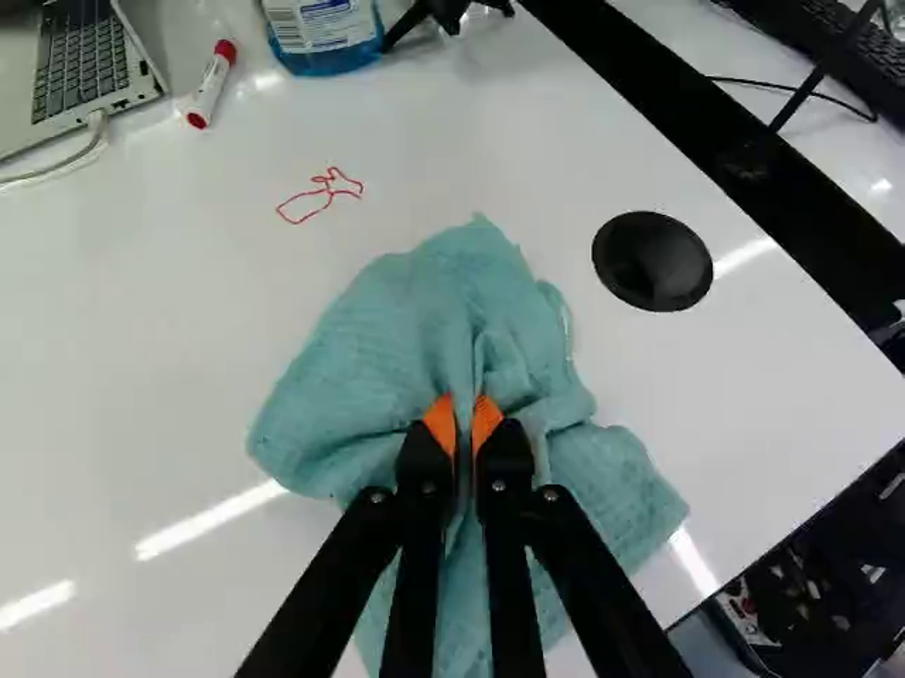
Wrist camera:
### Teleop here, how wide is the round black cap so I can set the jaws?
~9.0 centimeters

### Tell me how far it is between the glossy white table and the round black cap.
~37.0 centimeters

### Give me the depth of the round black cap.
~25.2 centimeters

